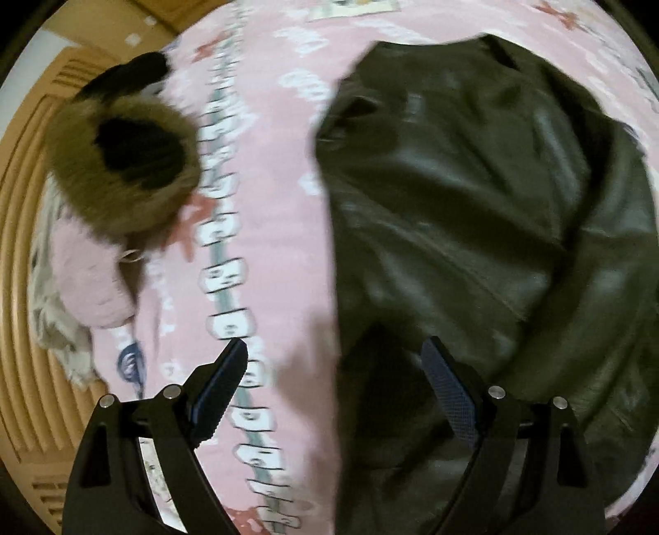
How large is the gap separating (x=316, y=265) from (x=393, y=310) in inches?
3.49

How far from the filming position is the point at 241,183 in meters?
0.291

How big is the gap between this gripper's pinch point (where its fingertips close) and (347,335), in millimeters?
96

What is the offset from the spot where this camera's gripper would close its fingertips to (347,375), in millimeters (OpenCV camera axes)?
(15, 61, 91)

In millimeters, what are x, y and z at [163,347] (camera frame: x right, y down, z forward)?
(-254, 114, 310)

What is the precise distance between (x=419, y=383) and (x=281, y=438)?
17.1cm

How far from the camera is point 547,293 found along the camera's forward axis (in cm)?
16.9

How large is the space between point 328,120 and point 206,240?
8.25 inches

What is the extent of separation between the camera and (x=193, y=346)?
0.293m

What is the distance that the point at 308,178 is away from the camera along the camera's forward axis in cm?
26.4

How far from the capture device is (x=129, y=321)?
31.9 cm

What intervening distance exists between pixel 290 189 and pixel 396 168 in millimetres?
120

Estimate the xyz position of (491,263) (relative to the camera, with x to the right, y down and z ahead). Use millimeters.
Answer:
(138, -7, 188)

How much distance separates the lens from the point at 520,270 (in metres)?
0.179

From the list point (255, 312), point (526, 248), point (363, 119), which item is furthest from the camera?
point (255, 312)

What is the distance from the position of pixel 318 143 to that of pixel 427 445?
0.319 m

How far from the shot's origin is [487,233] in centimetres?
19.0

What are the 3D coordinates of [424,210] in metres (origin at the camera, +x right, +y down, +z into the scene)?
(0.080, -0.053, 0.205)

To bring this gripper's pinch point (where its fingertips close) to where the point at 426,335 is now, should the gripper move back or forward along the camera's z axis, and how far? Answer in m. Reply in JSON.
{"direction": "forward", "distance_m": 0.070}

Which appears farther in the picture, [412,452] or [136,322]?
[136,322]

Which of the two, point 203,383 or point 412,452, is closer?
point 203,383

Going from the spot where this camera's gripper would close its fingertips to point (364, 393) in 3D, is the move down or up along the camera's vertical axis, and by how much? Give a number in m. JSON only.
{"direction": "down", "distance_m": 0.076}

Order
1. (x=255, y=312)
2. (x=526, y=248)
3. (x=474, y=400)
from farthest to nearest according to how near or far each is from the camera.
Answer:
1. (x=255, y=312)
2. (x=526, y=248)
3. (x=474, y=400)

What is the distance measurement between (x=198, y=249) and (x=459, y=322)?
1.029 feet

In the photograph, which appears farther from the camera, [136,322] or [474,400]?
[136,322]

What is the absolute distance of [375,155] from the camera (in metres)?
0.213

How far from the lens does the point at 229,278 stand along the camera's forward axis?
0.927 feet
